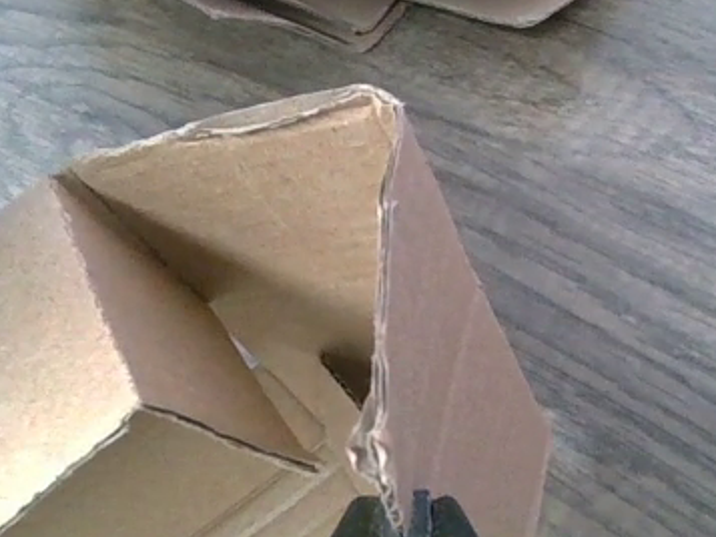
Of point (203,237) and point (586,363), the one nearer the lens is point (203,237).
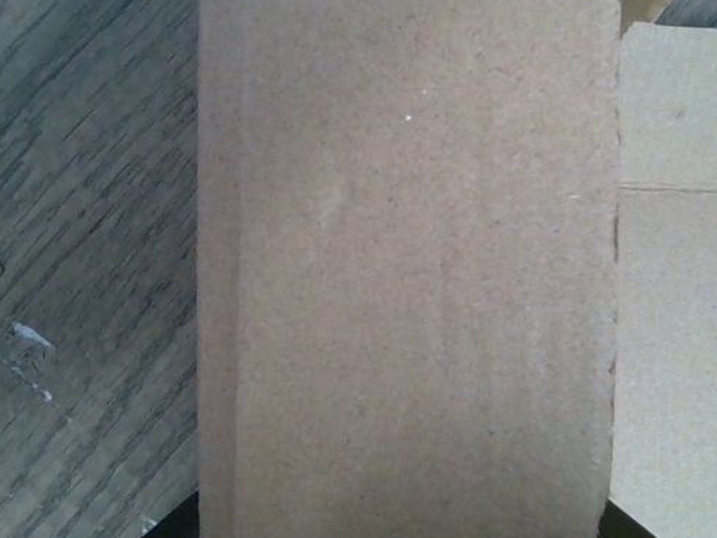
Of point (635,92) and point (190,515), the one nearer the lens is point (190,515).
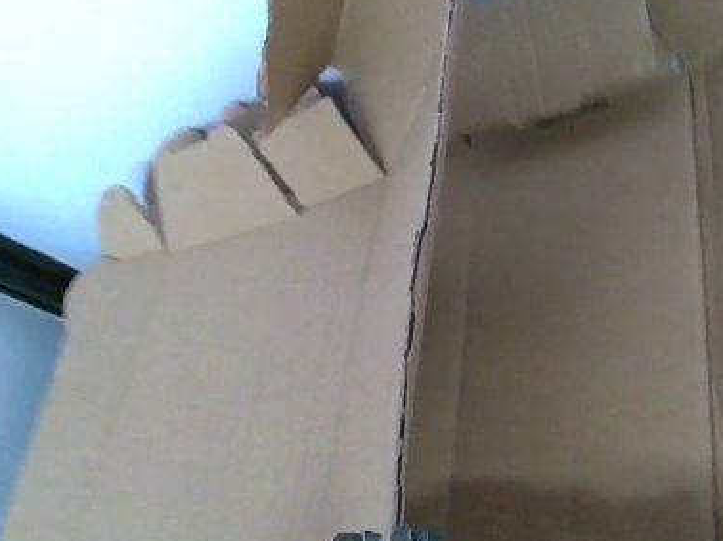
Of point (213,100) and point (551,211), the one nearer the lens is point (551,211).
